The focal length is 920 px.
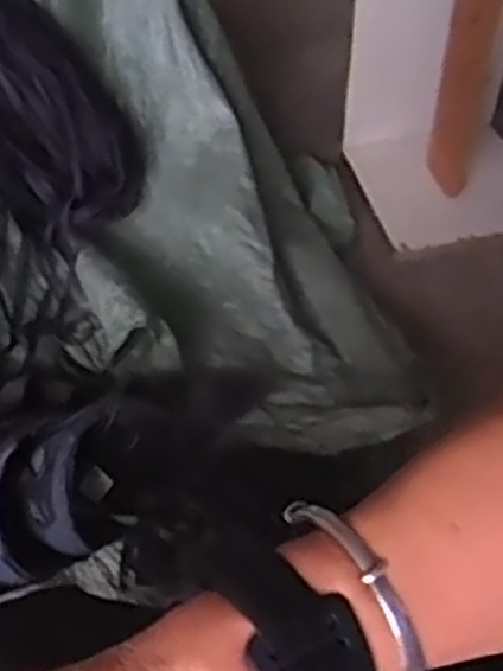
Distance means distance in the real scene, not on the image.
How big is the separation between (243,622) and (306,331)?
0.729m

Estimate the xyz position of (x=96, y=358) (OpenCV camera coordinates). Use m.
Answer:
(-0.168, 0.025, 0.985)

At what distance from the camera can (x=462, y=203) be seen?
122.6 centimetres

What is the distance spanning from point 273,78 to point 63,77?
3.378 ft

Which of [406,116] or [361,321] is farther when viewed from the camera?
[406,116]

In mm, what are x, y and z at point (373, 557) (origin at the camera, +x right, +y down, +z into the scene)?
(37, 68, 298)

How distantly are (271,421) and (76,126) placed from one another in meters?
0.366

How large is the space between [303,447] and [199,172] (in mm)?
345

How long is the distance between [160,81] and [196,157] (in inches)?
3.87

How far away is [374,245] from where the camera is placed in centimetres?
116.4

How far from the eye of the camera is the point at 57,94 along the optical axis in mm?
896

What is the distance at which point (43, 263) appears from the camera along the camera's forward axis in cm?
101.1

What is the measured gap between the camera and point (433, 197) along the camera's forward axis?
1.230 m

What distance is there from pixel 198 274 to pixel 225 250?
0.043 meters

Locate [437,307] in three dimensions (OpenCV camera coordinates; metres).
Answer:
(0.212, -0.035, 1.104)

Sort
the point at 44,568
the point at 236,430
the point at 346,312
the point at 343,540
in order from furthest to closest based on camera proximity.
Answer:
the point at 346,312, the point at 236,430, the point at 44,568, the point at 343,540

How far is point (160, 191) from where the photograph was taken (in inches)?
42.16

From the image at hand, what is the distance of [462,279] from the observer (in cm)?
112.2

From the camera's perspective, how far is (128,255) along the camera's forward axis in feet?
3.455

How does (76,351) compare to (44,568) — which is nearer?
(44,568)

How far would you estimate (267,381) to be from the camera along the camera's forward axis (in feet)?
3.215

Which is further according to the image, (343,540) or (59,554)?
(59,554)

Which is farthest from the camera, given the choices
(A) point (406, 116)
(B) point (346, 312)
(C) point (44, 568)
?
(A) point (406, 116)
